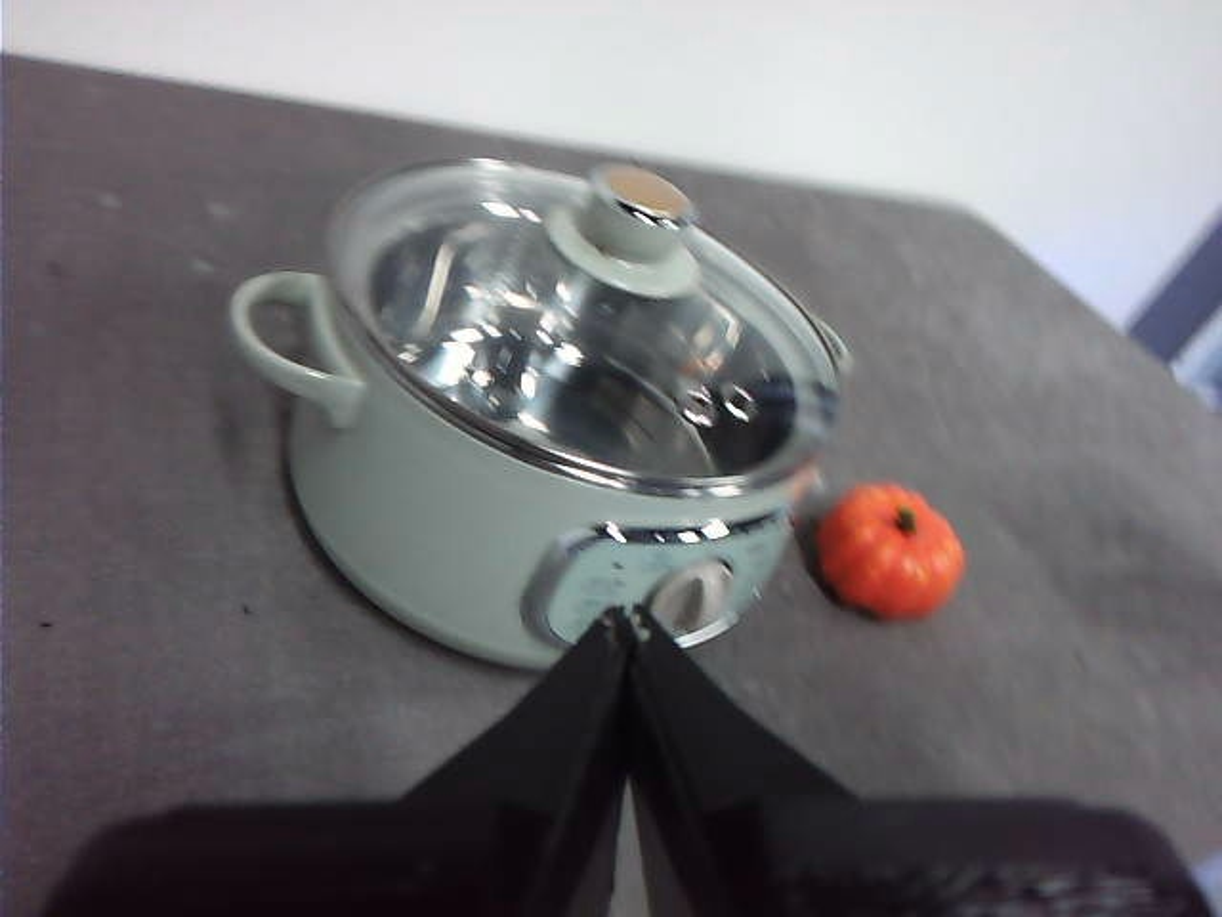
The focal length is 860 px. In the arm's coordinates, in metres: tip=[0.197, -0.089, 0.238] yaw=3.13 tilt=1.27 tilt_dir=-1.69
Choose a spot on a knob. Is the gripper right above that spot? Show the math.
Knob: at (690, 600)
Where the gripper would land: below the image
Gap right in the image ≈ 0.076 m
Gap up in the image ≈ 0.151 m
Image right, in the arm's axes = (cos(yaw), sin(yaw)) = (cos(3.13), sin(3.13)) = (-1.000, 0.012)
Image up, in the arm's axes = (-sin(yaw), cos(yaw)) = (-0.012, -1.000)
Move = gap right × image right + gap up × image up = 0.076 × (-1.000, 0.012) + 0.151 × (-0.012, -1.000) = (-0.078, -0.150) m
Goal = tip + move = (0.197, -0.089) + (-0.078, -0.150) = (0.119, -0.239) m
Distance to move = √((-0.078)² + (-0.150)²) = 0.169 m
Lined up (within 0.02 m)? 0.169 ≥ 0.02, so no
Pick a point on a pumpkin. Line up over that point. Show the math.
Pumpkin: at (892, 562)
Where the gripper would land: below the image
Gap right in the image ≈ 0.220 m
Gap up in the image ≈ 0.255 m
Image right, in the arm's axes = (cos(yaw), sin(yaw)) = (cos(3.13), sin(3.13)) = (-1.000, 0.012)
Image up, in the arm's axes = (-sin(yaw), cos(yaw)) = (-0.012, -1.000)
Move = gap right × image right + gap up × image up = 0.220 × (-1.000, 0.012) + 0.255 × (-0.012, -1.000) = (-0.223, -0.252) m
Goal = tip + move = (0.197, -0.089) + (-0.223, -0.252) = (-0.026, -0.341) m
Distance to move = √((-0.223)² + (-0.252)²) = 0.337 m
Already lined up (within 0.02 m)? 0.337 ≥ 0.02, so no
